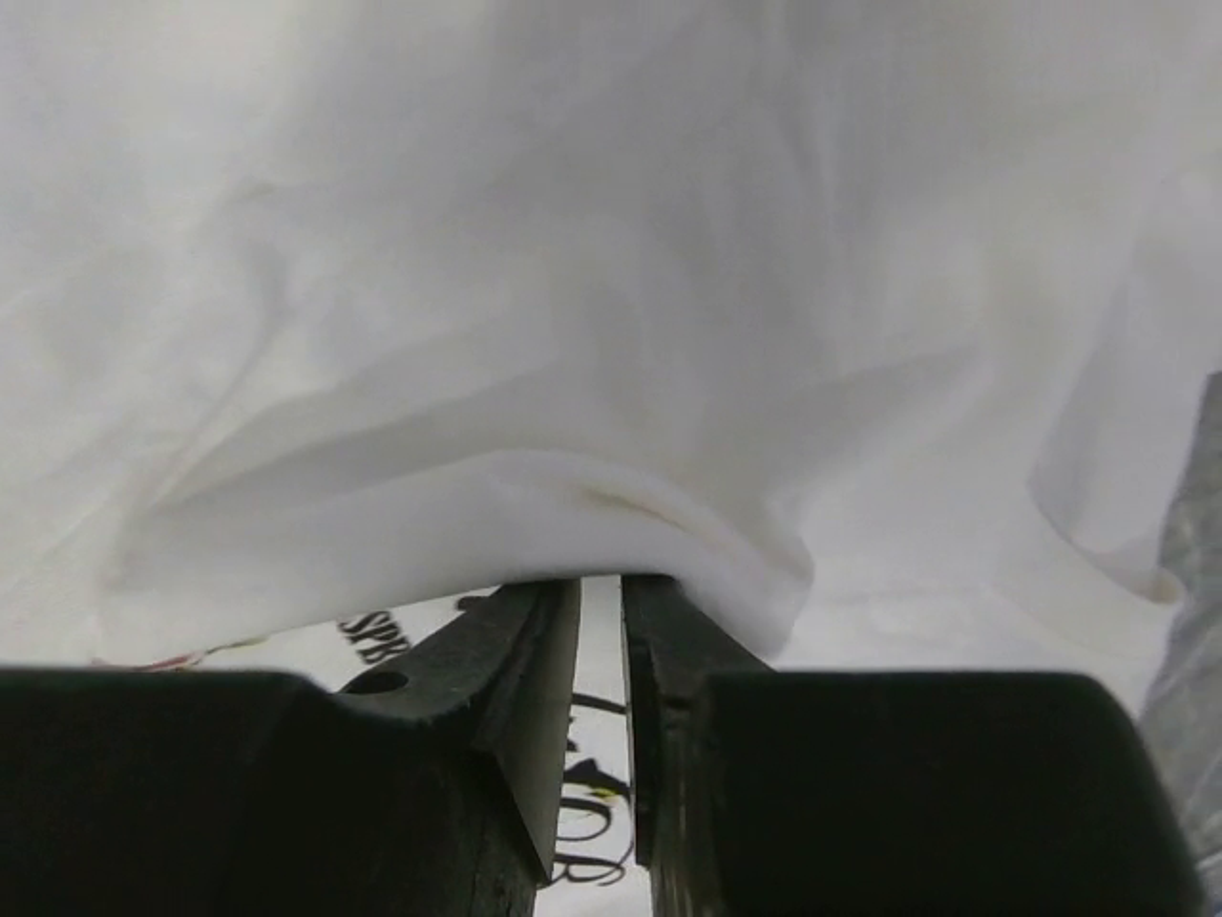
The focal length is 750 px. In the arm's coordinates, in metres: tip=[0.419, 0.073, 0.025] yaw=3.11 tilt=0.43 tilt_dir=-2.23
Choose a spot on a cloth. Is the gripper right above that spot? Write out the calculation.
Cloth: at (757, 300)
Going straight down, the gripper lands at: (597, 543)
Offset right in the image ≈ 0.035 m
Offset up in the image ≈ 0.043 m
Image right, in the arm's axes = (cos(yaw), sin(yaw)) = (cos(3.11), sin(3.11)) = (-1.000, 0.032)
Image up, in the arm's axes = (-sin(yaw), cos(yaw)) = (-0.032, -1.000)
Move = offset right * image right + offset up * image up = 0.035 * (-1.000, 0.032) + 0.043 * (-0.032, -1.000) = (-0.036, -0.042) m
Goal = tip + move = (0.419, 0.073) + (-0.036, -0.042) = (0.383, 0.031) m
Length of the move = sqrt((-0.036)^2 + (-0.042)^2) = 0.055 m
Lined up (within 0.02 m)? 0.055 >= 0.02, so no
